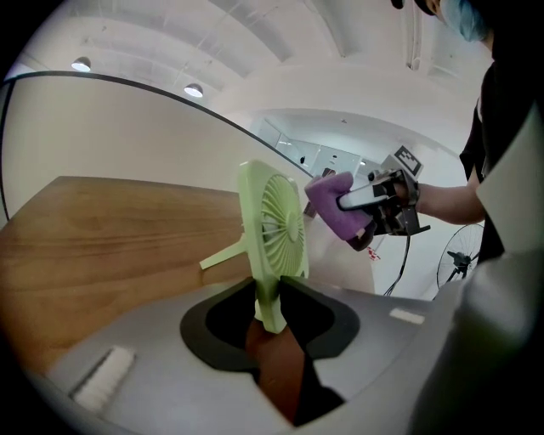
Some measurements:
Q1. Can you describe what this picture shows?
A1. A wide-angle view from a gripper shows a small light green fan between its dark fingers beside a wooden surface, while a person on the right holds a device with a purple end in a bright white room.

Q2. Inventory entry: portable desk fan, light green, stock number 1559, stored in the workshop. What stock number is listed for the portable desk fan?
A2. Stock number 1559

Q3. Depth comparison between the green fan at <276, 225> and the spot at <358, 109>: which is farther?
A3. The spot at <358, 109>.

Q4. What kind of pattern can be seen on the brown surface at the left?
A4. Wood grain

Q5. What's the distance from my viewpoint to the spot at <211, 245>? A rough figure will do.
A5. 19 centimetres.

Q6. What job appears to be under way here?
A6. The gripper seems to be grasping or moving a small desk fan.

